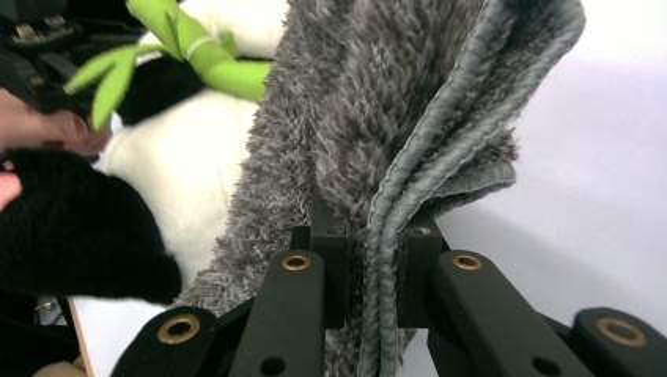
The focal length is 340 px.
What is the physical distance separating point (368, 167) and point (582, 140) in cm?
14.0

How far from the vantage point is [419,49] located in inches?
3.27

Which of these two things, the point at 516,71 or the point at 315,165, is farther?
the point at 315,165

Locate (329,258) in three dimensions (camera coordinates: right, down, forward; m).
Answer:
(-0.001, 0.016, 0.080)

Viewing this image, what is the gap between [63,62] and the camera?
21.1 cm

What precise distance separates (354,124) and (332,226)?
0.028 m

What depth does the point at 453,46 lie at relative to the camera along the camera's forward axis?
82 millimetres

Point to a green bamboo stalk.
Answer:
(205, 58)

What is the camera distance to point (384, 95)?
0.087 m

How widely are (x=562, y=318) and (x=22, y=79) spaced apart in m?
0.301

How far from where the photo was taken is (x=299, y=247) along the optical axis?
8.8cm

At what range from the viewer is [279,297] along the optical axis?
0.063m

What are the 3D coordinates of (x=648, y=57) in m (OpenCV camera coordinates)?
(0.157, -0.065, 0.170)

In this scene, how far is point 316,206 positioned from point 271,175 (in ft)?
0.125

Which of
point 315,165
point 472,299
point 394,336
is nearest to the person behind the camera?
point 472,299

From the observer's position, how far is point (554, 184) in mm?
166

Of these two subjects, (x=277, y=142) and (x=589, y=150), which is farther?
(x=589, y=150)

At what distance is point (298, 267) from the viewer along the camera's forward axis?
0.071m
